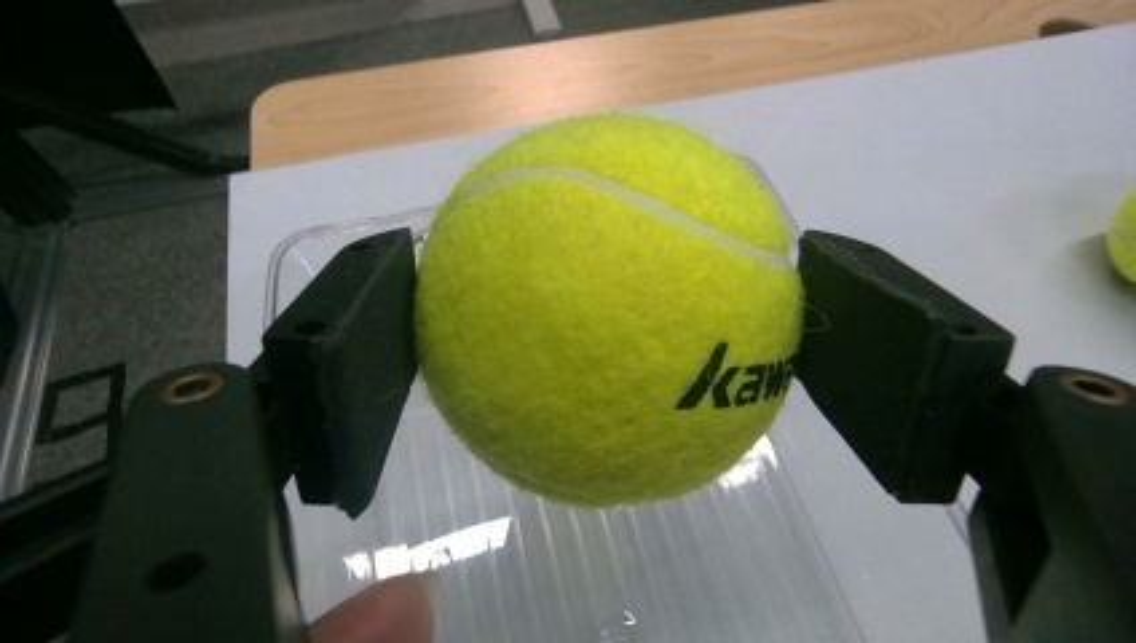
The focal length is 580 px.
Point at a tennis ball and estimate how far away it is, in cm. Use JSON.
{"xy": [609, 306], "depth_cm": 6.6}
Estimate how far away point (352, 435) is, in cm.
7.3
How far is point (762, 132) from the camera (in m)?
0.32
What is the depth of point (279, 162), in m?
0.33
